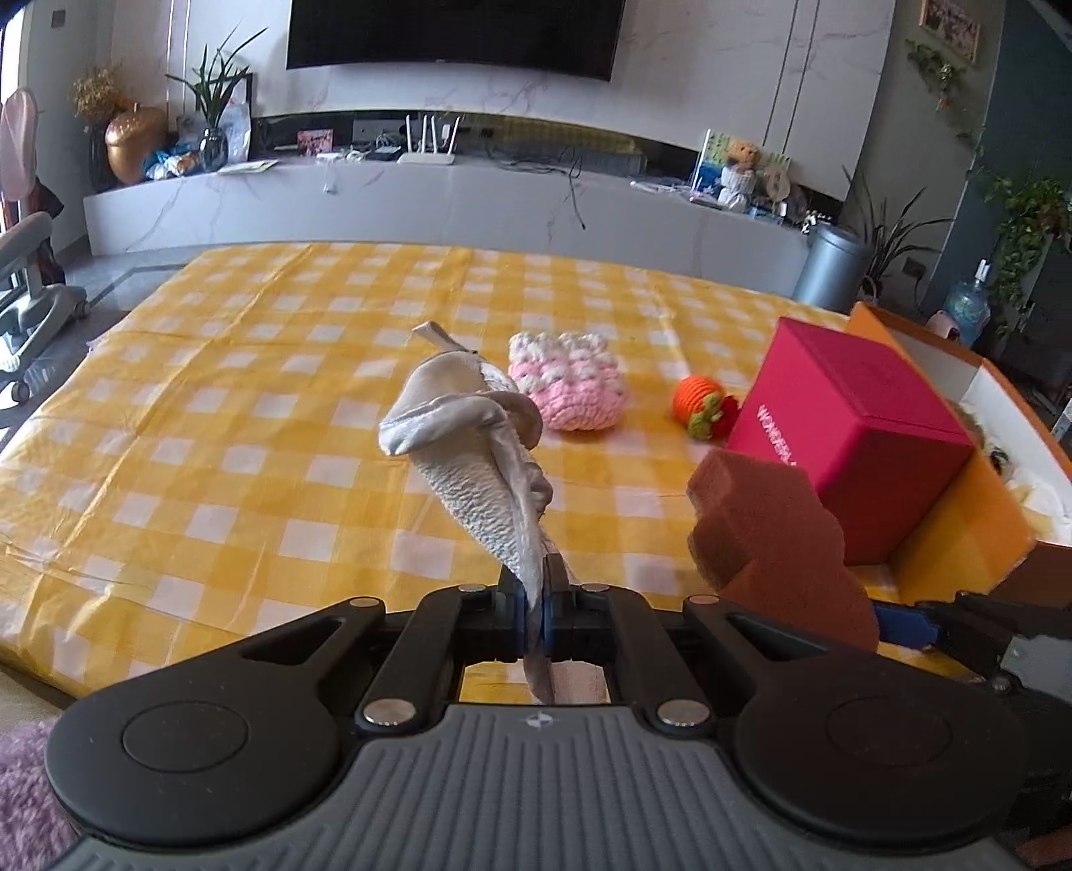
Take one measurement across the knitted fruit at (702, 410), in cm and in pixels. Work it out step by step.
Real size ≈ 4.7 cm
Edges: (690, 437), (716, 381)
Size in pixels = sqrt((716 - 690)^2 + (437 - 381)^2) = 62 px
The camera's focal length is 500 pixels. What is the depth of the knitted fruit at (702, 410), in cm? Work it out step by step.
Distance from the camera = focal length * real size / size in pixels = 500 * 4.7 / 62 = 37.9 cm
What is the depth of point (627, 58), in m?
1.406
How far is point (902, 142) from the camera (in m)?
1.503
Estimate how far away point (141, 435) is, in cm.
28.2
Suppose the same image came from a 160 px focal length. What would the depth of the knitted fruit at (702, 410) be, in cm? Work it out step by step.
Distance from the camera = focal length * real size / size in pixels = 160 * 4.7 / 62 = 12.1 cm
